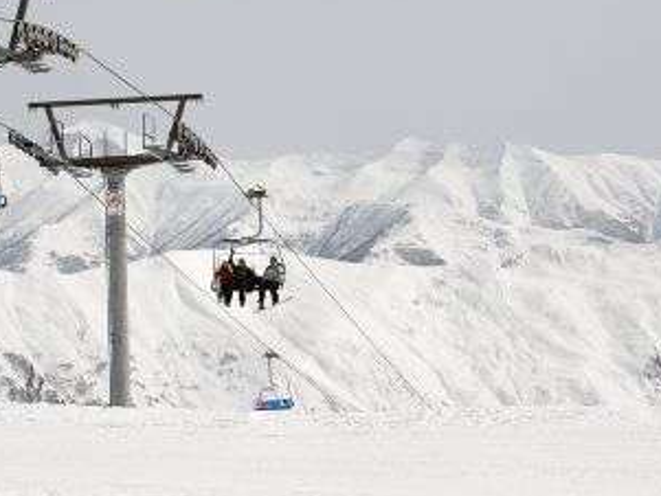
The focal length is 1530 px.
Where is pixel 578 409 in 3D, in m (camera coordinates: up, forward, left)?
(-3.57, 34.29, -5.50)

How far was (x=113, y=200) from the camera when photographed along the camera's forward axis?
43.7m

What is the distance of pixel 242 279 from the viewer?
4082 cm

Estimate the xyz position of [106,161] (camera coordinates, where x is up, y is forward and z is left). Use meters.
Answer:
(2.43, 42.64, 6.28)

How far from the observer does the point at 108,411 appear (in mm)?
32910

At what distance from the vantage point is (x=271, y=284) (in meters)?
41.2

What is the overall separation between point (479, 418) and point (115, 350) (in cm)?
1550

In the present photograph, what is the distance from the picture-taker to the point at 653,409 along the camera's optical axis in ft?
111

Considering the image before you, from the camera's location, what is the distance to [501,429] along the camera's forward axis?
29973 mm

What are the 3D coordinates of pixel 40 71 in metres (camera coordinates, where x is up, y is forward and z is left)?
(4.05, 34.75, 6.64)

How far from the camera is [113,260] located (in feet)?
144

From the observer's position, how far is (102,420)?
103 ft

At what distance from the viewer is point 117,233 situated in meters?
43.8
